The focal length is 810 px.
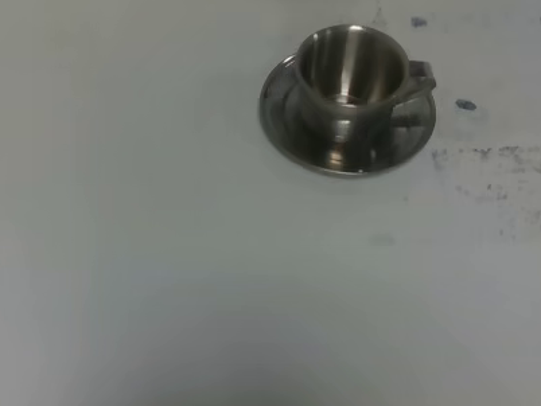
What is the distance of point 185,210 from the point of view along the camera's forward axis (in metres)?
0.42

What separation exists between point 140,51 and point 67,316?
178mm

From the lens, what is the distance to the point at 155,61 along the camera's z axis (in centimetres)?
48.2

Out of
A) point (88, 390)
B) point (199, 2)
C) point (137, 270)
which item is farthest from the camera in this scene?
point (199, 2)

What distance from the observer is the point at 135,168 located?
0.44 m

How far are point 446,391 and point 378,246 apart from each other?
8.1 centimetres

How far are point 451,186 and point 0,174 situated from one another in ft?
0.78

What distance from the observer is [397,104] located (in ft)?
1.40

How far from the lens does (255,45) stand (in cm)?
49.3

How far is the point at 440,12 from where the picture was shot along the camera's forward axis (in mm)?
516

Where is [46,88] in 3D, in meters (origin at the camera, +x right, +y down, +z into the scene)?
(-0.128, -0.065, 0.465)

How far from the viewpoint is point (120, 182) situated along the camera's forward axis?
430 mm

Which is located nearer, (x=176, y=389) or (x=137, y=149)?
(x=176, y=389)

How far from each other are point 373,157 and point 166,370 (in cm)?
15.9

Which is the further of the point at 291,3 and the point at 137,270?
the point at 291,3

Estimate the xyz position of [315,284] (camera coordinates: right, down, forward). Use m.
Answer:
(0.022, 0.040, 0.401)

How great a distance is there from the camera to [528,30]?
51.0cm

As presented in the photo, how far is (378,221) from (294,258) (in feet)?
0.17

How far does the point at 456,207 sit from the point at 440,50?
0.11 meters

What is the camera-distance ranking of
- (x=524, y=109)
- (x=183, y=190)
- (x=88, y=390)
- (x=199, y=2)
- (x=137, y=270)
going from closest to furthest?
(x=88, y=390)
(x=137, y=270)
(x=183, y=190)
(x=524, y=109)
(x=199, y=2)

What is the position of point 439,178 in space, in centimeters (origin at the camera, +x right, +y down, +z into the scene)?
(8.9, -1.3, 44.2)

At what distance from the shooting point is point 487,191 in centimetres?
43.9

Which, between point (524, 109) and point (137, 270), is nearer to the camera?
point (137, 270)
